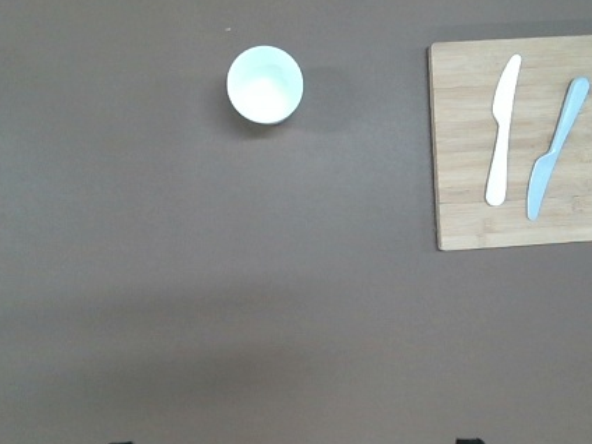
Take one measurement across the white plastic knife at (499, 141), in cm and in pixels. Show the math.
Actual size ≈ 16.9 cm
Edges: (492, 206), (510, 59)
Size in the image = √((510 − 492)² + (206 − 59)²) = 148 px
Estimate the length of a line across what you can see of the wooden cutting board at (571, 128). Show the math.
Actual size ≈ 23.7 cm
Edges: (567, 36), (576, 240)
Size in the image = √((576 − 567)² + (240 − 36)²) = 204 px
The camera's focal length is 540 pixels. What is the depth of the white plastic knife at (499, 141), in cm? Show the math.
Distance = focal length × actual size ÷ size in the image = 540 × 16.9 ÷ 148 = 61.7 cm
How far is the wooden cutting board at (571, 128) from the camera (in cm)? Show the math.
Distance = focal length × actual size ÷ size in the image = 540 × 23.7 ÷ 204 = 62.7 cm
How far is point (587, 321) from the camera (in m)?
0.663
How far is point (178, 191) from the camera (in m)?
0.627
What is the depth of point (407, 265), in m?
0.647
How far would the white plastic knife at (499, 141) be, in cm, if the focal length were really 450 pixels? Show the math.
Distance = focal length × actual size ÷ size in the image = 450 × 16.9 ÷ 148 = 51.4 cm
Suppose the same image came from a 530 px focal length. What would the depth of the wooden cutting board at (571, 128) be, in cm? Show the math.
Distance = focal length × actual size ÷ size in the image = 530 × 23.7 ÷ 204 = 61.6 cm
